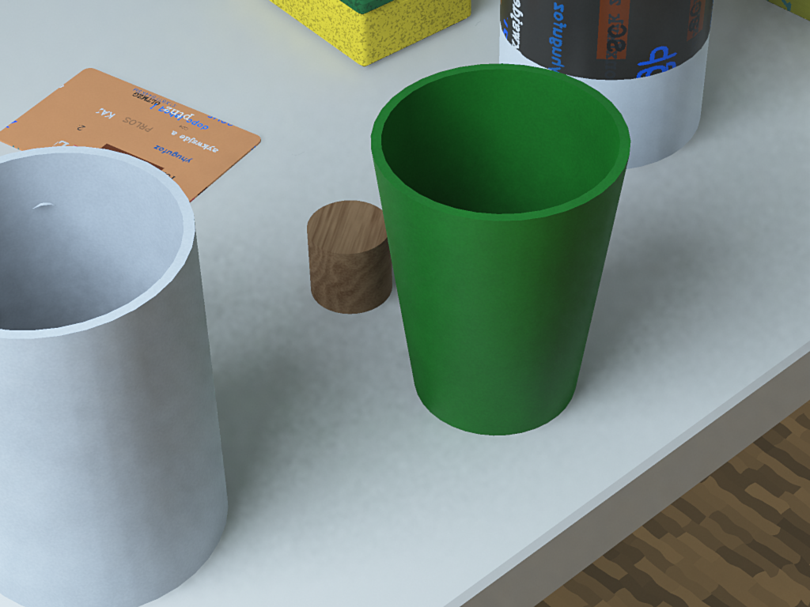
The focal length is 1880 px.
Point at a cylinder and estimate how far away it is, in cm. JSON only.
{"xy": [349, 257], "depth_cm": 61.1}
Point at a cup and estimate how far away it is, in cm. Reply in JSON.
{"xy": [491, 271], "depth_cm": 52.8}
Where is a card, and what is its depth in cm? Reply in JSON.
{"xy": [134, 129], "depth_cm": 70.4}
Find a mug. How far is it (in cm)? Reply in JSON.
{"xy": [103, 384], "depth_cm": 47.8}
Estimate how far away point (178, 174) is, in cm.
68.4
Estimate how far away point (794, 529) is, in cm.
136.0
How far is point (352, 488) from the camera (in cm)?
56.9
